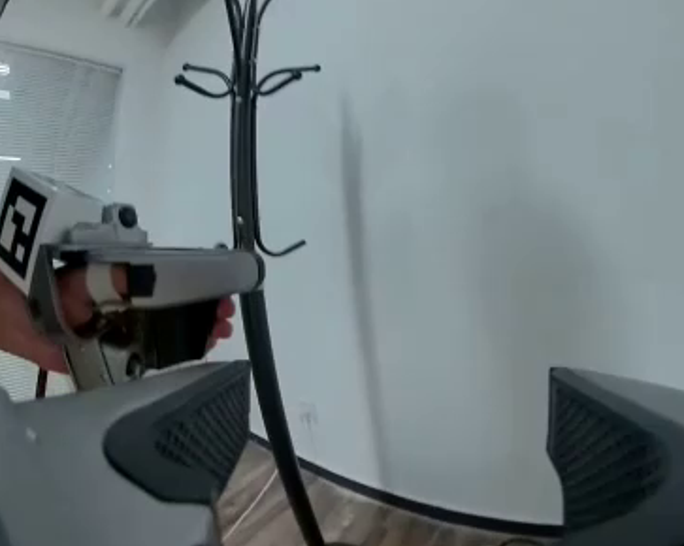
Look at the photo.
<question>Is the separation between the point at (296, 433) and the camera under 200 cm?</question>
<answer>Yes.</answer>
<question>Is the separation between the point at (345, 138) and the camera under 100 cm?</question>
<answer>Yes.</answer>
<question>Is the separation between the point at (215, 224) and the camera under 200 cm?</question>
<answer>Yes.</answer>
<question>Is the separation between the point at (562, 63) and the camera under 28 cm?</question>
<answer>No.</answer>
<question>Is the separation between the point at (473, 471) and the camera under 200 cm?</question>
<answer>Yes.</answer>
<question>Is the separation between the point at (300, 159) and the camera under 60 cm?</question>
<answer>No.</answer>
